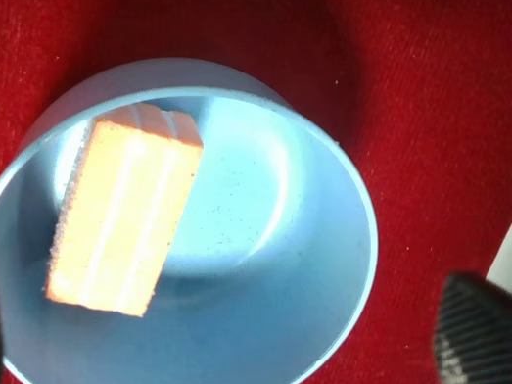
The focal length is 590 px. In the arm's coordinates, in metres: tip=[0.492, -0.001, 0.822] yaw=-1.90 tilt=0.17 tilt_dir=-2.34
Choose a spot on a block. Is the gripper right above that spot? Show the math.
Block: pixel (125, 211)
Where the gripper would land: (181, 173)
Offset right in the image ~ -0.018 m
Offset up in the image ~ -0.012 m
Image right, in the arm's axes = (cos(yaw), sin(yaw)) = (cos(-1.90), sin(-1.90)) = (-0.323, -0.946)
Image up, in the arm's axes = (-sin(yaw), cos(yaw)) = (0.946, -0.323)
Move = offset right * image right + offset up * image up = -0.018 * (-0.323, -0.946) + (-0.012) * (0.946, -0.323) = (-0.006, 0.021) m
Goal = tip + move = (0.492, -0.001) + (-0.006, 0.021) = (0.486, 0.020) m
Distance to move = sqrt((-0.006)**2 + 0.021**2) = 0.022 m
Lined up (within 0.02 m)? 0.022 >= 0.02, so no
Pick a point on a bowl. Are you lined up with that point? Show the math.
Bowl: pixel (346, 226)
Where the gripper would land: (181, 173)
Offset right in the image ~ 0.049 m
Offset up in the image ~ -0.018 m
Image right, in the arm's axes = (cos(yaw), sin(yaw)) = (cos(-1.90), sin(-1.90)) = (-0.323, -0.946)
Image up, in the arm's axes = (-sin(yaw), cos(yaw)) = (0.946, -0.323)
Move = offset right * image right + offset up * image up = 0.049 * (-0.323, -0.946) + (-0.018) * (0.946, -0.323) = (-0.033, -0.041) m
Goal = tip + move = (0.492, -0.001) + (-0.033, -0.041) = (0.459, -0.042) m
Distance to move = sqrt((-0.033)**2 + (-0.041)**2) = 0.053 m
Lined up (within 0.02 m)? 0.053 >= 0.02, so no
